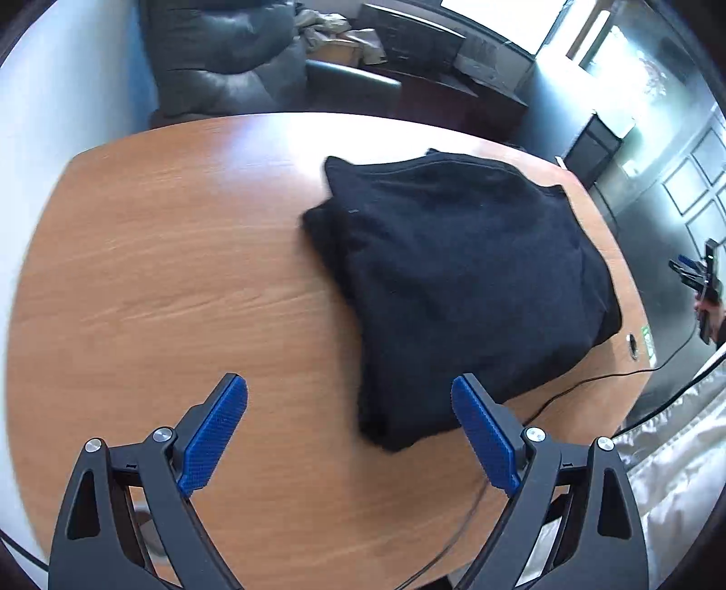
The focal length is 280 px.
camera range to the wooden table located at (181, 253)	0.251 meters
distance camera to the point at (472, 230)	0.321 meters
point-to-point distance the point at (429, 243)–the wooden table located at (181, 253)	0.265 meters
